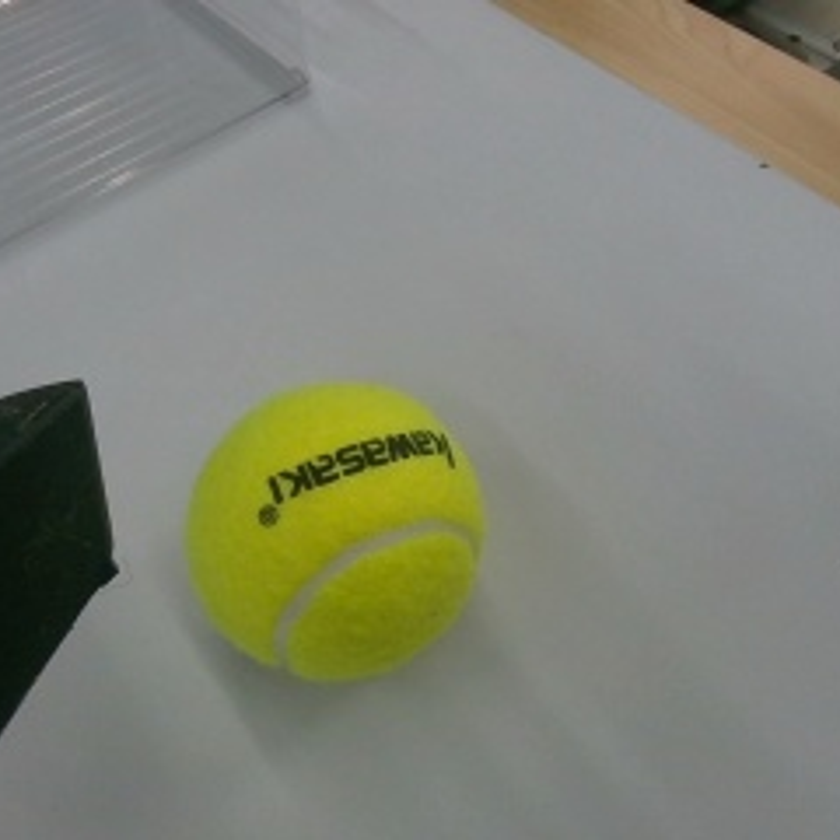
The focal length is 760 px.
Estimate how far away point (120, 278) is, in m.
0.263
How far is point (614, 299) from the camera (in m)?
0.257
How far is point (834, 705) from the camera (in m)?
0.186
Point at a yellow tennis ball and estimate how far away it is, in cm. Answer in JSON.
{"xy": [337, 505], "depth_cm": 14.7}
